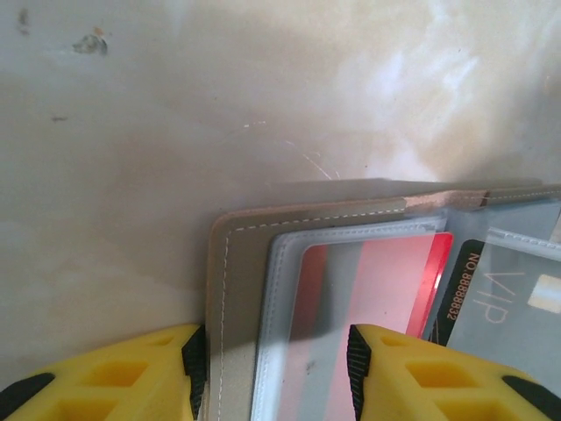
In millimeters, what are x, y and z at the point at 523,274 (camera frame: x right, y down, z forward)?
(77, 19, 105)

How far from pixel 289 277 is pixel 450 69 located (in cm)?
7.6

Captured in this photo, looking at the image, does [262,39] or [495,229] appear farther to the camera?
[495,229]

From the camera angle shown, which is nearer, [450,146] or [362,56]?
[362,56]

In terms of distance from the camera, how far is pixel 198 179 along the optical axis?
77 mm

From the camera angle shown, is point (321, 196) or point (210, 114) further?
point (321, 196)

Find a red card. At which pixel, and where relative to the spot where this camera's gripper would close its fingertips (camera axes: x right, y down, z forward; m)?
(377,281), offset (0.030, -0.014, 0.010)

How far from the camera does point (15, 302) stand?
68 millimetres

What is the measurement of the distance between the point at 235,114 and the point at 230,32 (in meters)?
0.02

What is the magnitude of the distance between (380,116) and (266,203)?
40 millimetres

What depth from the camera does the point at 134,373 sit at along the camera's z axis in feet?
0.23

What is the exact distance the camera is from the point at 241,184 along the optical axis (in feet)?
0.27

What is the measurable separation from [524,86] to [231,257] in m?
0.12

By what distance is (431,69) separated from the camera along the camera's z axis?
0.319 feet

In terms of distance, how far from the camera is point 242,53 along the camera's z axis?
0.236ft

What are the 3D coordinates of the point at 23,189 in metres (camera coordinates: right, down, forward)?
(-0.046, -0.004, 0.062)

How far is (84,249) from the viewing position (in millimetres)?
71

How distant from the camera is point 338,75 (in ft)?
0.28
